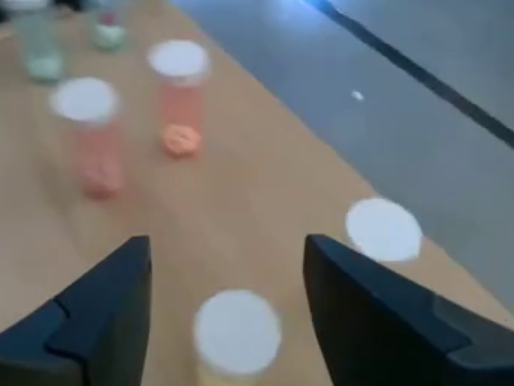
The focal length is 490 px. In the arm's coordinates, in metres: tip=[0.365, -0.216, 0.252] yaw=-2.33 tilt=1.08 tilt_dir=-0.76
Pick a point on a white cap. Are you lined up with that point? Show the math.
White cap: pixel (237, 335)
Where the gripper would land, going straight down: (225, 344)
Gap right in the picture ≈ 0.004 m
Gap up in the picture ≈ 0.002 m
Picture right, in the arm's axes = (cos(yaw), sin(yaw)) = (cos(-2.33), sin(-2.33)) = (-0.688, -0.725)
Picture up, in the arm's axes = (-sin(yaw), cos(yaw)) = (0.725, -0.688)
Move = gap right × picture right + gap up × picture up = 0.004 × (-0.688, -0.725) + 0.002 × (0.725, -0.688) = (-0.001, -0.004) m
Target = tip + move = (0.365, -0.216) + (-0.001, -0.004) = (0.364, -0.220) m
Distance to move = √((-0.001)² + (-0.004)²) = 0.004 m
Lined up (within 0.02 m)? 0.004 < 0.02, so yes
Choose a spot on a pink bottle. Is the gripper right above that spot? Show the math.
Pink bottle: pixel (83, 100)
Where the gripper would land, going straight down: (225, 344)
Gap right in the picture ≈ -0.057 m
Gap up in the picture ≈ 0.105 m
Picture right, in the arm's axes = (cos(yaw), sin(yaw)) = (cos(-2.33), sin(-2.33)) = (-0.688, -0.725)
Picture up, in the arm's axes = (-sin(yaw), cos(yaw)) = (0.725, -0.688)
Move = gap right × picture right + gap up × picture up = -0.057 × (-0.688, -0.725) + 0.105 × (0.725, -0.688) = (0.115, -0.031) m
Target = tip + move = (0.365, -0.216) + (0.115, -0.031) = (0.480, -0.247) m
Distance to move = √(0.115² + (-0.031)²) = 0.119 m
Lined up (within 0.02 m)? 0.119 ≥ 0.02, so no
